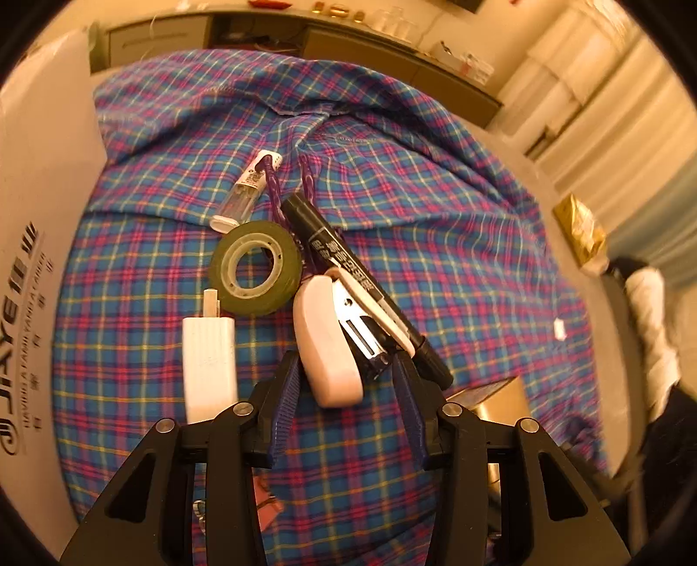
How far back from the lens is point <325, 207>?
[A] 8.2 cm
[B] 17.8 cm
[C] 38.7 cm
[B] 17.8 cm
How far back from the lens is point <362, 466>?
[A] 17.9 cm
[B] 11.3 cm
[B] 11.3 cm
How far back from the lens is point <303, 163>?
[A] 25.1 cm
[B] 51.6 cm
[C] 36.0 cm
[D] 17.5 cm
[D] 17.5 cm
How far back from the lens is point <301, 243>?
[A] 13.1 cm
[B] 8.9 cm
[A] 13.1 cm
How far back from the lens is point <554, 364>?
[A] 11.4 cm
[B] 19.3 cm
[B] 19.3 cm
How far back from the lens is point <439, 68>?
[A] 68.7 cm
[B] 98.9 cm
[B] 98.9 cm
